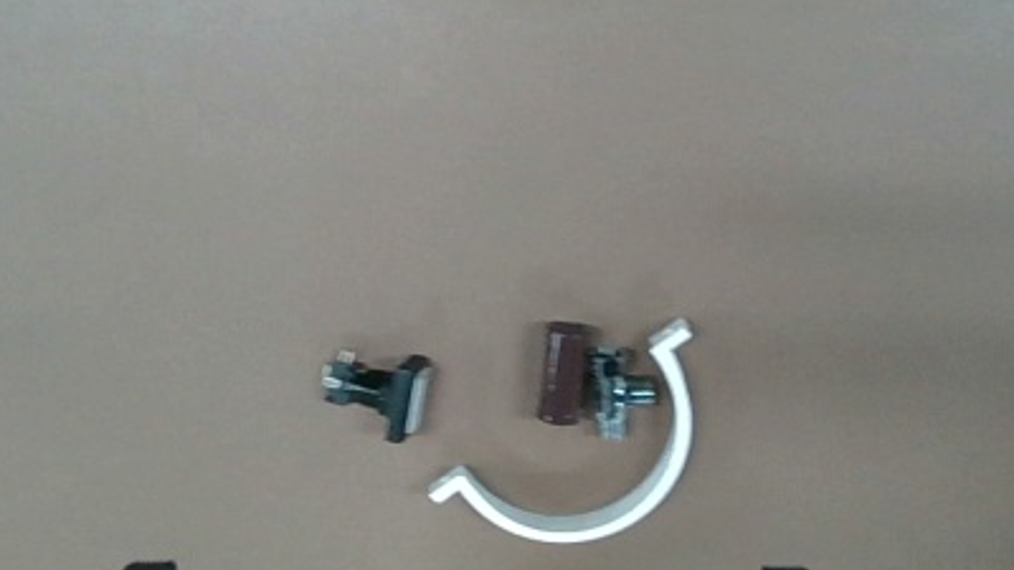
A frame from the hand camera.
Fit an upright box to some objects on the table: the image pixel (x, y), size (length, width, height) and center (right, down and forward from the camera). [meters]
- black plastic connector: [399, 393], [0.069, 0.049, 0.029], [-0.084, 0.069, 0.636] m
- white curved tube: [647, 495], [0.195, 0.098, 0.023], [0.057, 0.113, 0.642] m

